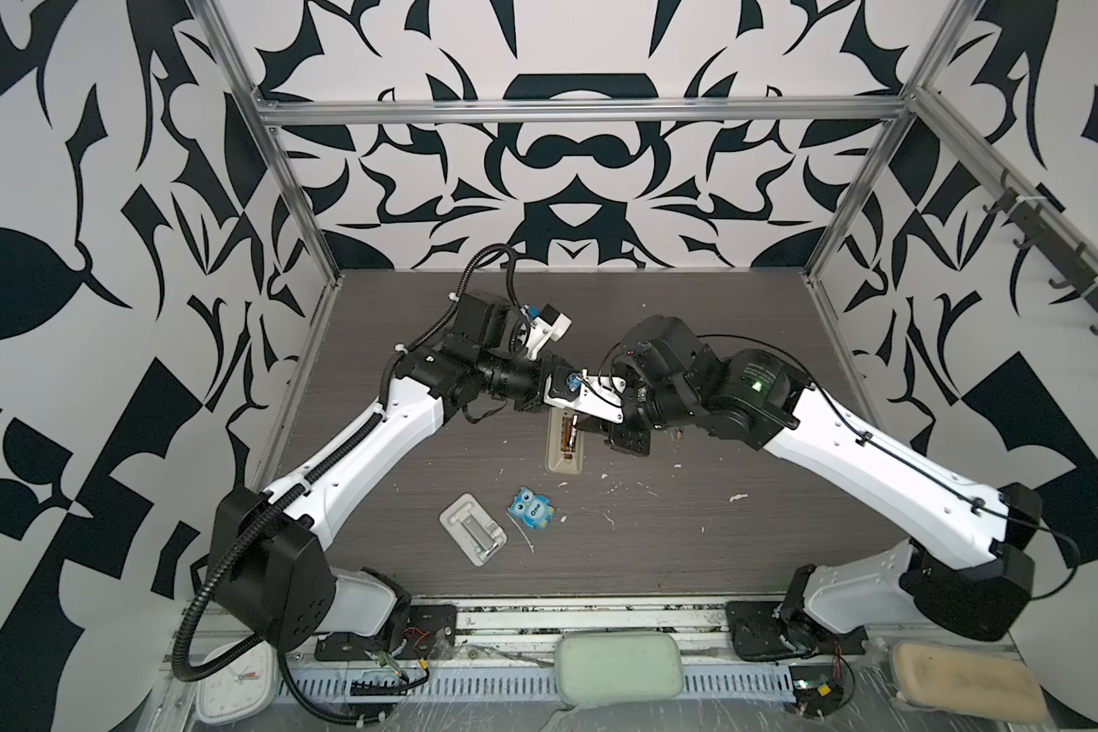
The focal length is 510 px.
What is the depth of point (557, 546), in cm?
83.2
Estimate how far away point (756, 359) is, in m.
0.48
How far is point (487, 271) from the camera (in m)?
1.27
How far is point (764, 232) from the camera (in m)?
1.20
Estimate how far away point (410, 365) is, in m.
0.57
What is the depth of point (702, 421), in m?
0.49
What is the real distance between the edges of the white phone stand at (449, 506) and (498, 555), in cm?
11.5
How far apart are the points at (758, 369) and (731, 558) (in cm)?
50.1
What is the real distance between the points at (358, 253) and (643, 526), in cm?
89.0
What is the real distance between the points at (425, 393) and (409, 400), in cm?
2.0
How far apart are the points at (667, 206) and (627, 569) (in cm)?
74.6
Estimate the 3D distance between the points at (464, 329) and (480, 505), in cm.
39.4
